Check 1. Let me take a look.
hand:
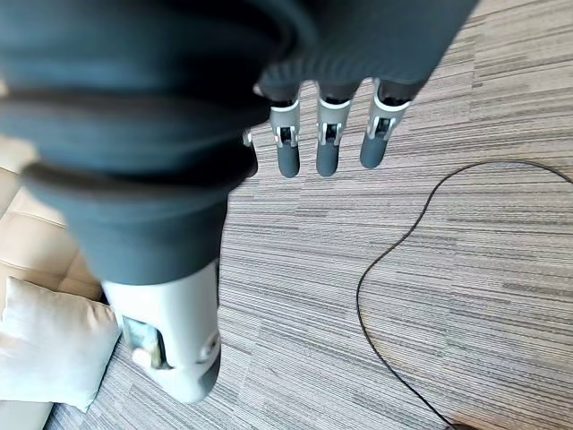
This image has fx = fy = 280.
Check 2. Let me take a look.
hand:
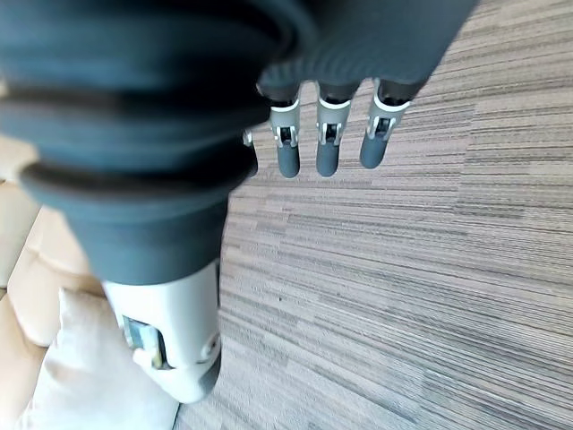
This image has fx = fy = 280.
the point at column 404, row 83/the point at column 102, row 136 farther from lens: the point at column 404, row 83
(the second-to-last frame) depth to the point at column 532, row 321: 499 mm
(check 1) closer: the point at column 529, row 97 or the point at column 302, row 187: the point at column 529, row 97
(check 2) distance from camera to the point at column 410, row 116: 738 mm
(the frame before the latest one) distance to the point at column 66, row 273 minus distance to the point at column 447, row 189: 427 mm
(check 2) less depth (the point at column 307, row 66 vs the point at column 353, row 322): the point at column 307, row 66
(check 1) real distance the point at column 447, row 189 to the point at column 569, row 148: 227 mm
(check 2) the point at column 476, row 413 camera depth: 478 mm
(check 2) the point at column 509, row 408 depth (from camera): 458 mm
